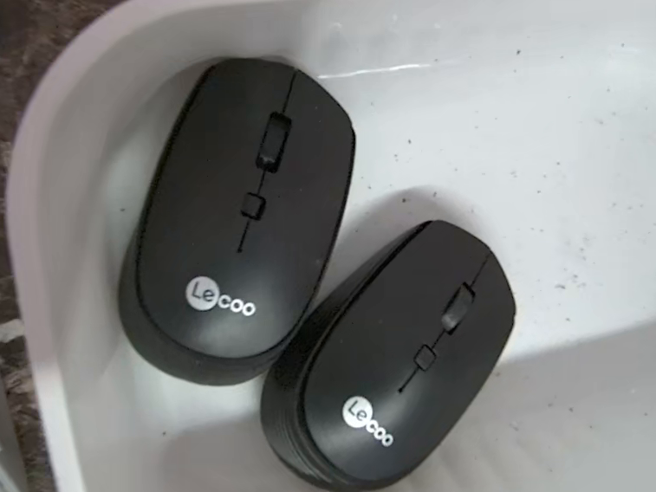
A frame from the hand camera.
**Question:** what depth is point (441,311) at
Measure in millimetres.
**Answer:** Relative to the camera, point (441,311) sits at a depth of 190 mm.

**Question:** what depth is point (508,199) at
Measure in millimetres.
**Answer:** Relative to the camera, point (508,199) sits at a depth of 215 mm.

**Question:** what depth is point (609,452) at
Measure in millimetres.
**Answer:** Relative to the camera, point (609,452) sits at a depth of 213 mm.

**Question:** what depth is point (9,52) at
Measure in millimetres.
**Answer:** Relative to the camera, point (9,52) sits at a depth of 178 mm.

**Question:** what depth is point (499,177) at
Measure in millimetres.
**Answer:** Relative to the camera, point (499,177) sits at a depth of 213 mm.

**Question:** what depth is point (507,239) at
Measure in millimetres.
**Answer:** Relative to the camera, point (507,239) sits at a depth of 218 mm.

